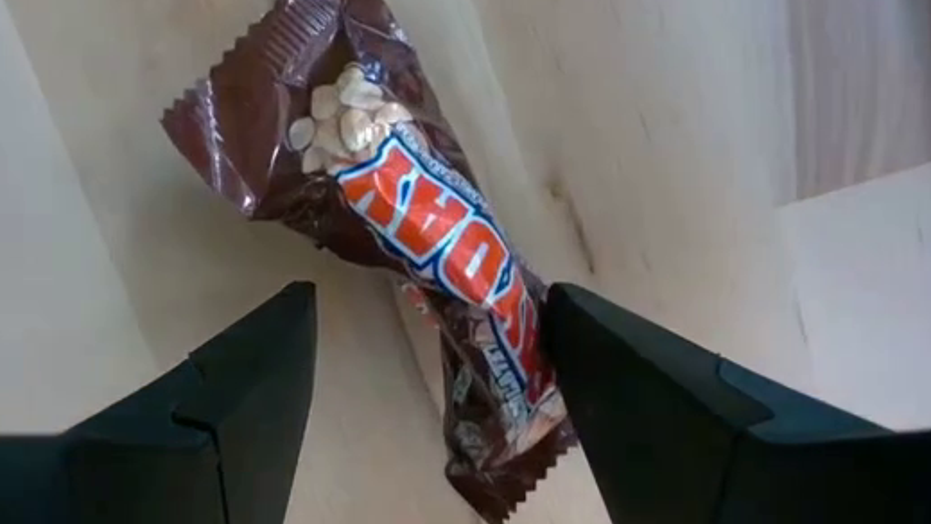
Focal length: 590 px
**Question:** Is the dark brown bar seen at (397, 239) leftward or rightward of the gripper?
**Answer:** left

